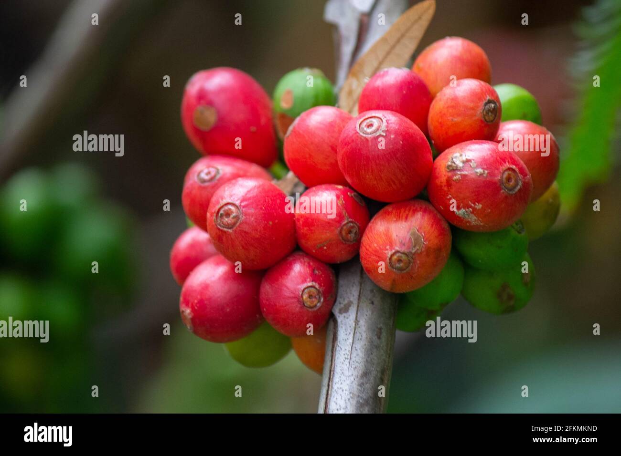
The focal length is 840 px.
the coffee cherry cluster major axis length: 6.1cm
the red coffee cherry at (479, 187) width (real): 1.5cm
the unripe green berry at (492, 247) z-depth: 13.0cm
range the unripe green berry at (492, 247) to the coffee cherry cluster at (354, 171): 2.5cm
